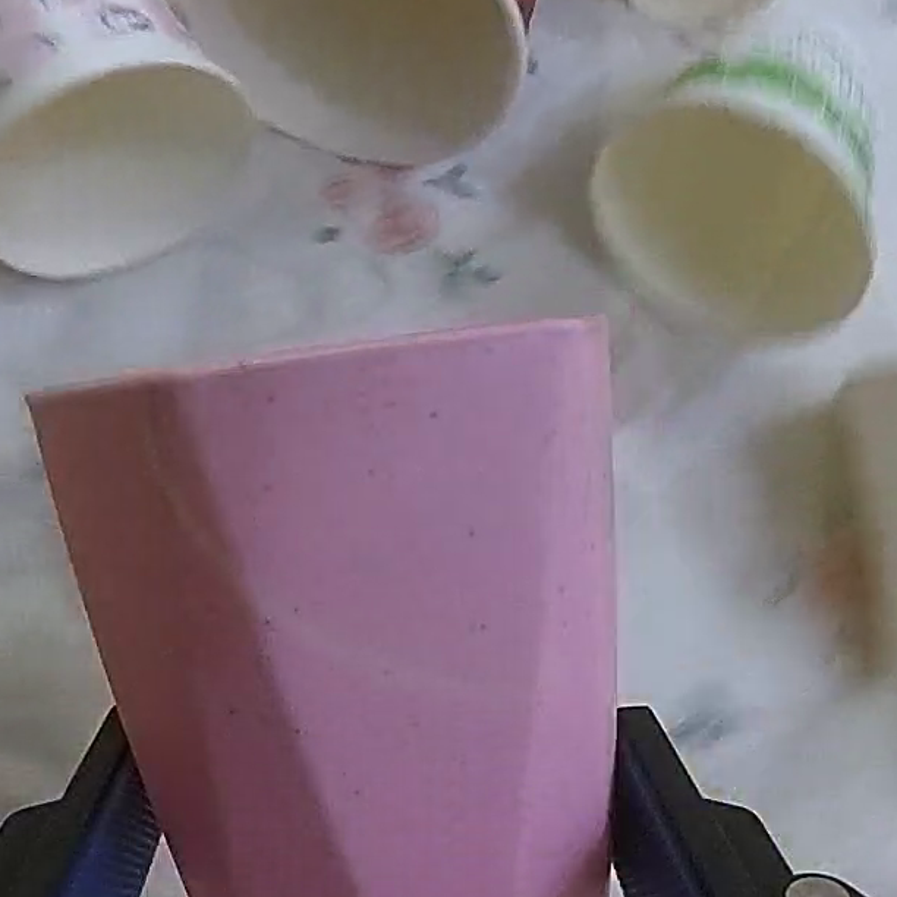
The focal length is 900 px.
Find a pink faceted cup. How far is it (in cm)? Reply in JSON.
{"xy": [340, 562], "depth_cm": 7.4}
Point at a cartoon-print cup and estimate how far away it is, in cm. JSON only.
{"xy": [112, 139], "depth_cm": 18.9}
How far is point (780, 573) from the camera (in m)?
0.216
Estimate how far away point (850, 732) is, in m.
0.207
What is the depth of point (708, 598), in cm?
21.3
